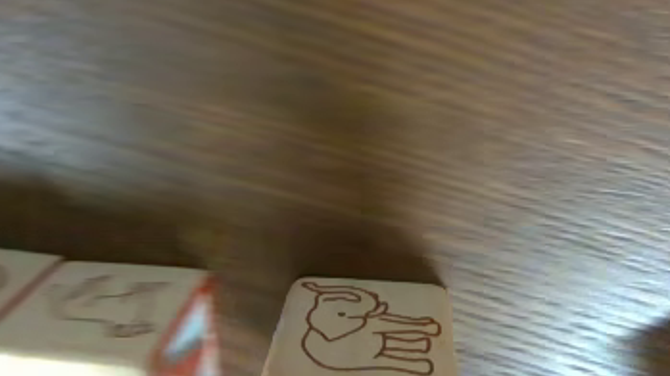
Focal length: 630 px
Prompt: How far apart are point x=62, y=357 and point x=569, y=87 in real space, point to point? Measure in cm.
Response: about 9.2 centimeters

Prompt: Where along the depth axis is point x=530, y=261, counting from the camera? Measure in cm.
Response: about 11.3 centimeters

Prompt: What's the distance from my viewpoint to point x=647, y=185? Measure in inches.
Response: about 4.1 inches

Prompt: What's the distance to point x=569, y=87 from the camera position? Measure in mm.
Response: about 100 millimeters

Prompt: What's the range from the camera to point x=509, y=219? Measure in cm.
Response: about 11.0 centimeters

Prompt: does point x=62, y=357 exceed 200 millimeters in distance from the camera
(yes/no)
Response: no

